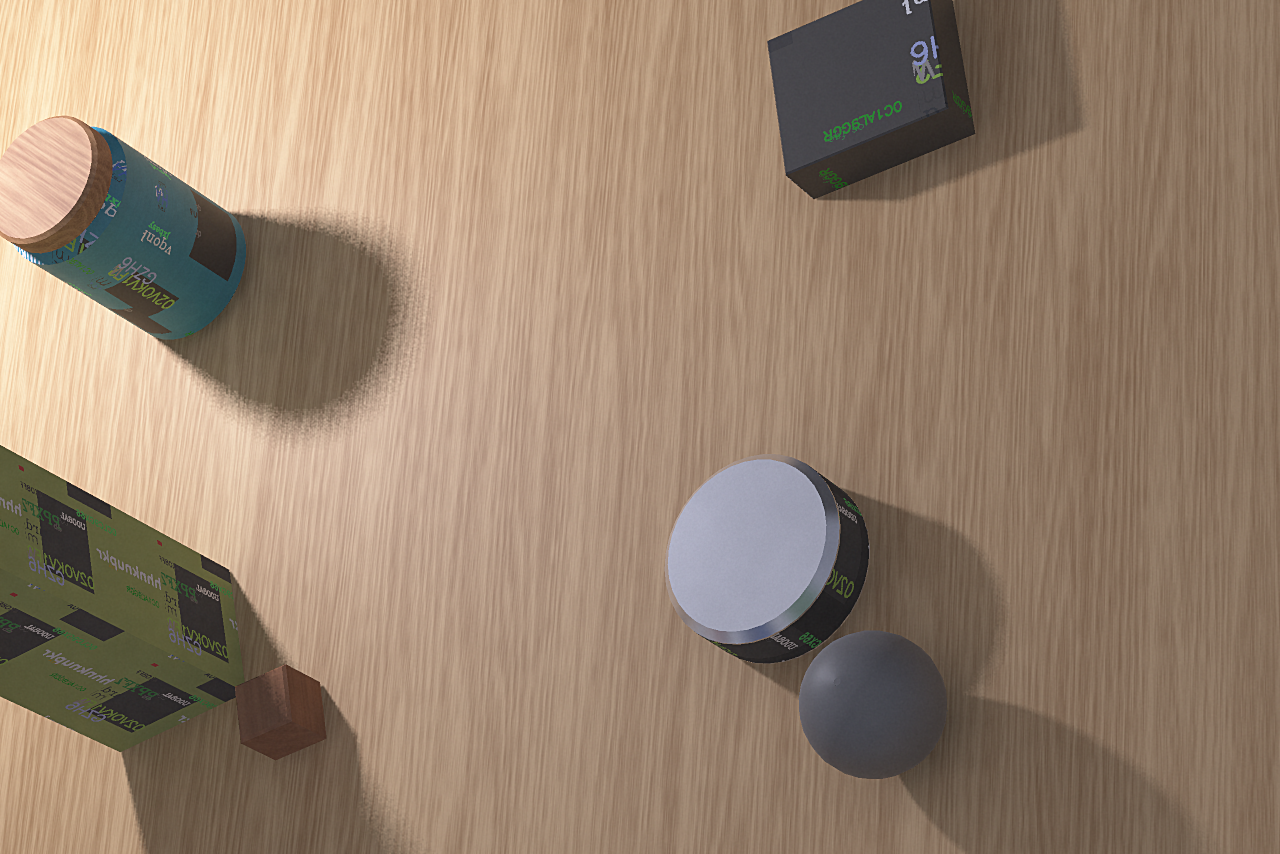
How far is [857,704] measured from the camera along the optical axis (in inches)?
56.58

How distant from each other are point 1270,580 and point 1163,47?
0.26 meters

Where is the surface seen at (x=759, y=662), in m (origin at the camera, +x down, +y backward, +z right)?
(0.100, -1.533, 0.051)

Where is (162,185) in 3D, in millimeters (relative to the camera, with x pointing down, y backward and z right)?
(-116, -1740, -229)

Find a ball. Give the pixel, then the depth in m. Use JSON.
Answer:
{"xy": [873, 704], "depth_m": 1.436}

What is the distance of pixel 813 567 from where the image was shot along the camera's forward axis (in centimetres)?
150.0

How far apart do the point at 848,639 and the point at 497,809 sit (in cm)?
21.1

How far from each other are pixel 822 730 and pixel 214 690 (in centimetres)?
35.7

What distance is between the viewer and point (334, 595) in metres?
1.68

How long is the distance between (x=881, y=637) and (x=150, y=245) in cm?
46.4

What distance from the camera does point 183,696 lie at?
66.14 inches

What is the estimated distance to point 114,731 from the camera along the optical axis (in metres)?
1.70

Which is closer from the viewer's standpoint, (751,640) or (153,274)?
(751,640)

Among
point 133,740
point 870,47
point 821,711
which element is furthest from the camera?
point 133,740

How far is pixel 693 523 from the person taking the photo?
154.2cm

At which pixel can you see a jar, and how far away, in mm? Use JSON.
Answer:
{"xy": [119, 227], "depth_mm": 1714}

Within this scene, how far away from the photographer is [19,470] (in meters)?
1.60

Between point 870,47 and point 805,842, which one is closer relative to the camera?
point 805,842

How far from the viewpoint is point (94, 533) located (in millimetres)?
1631
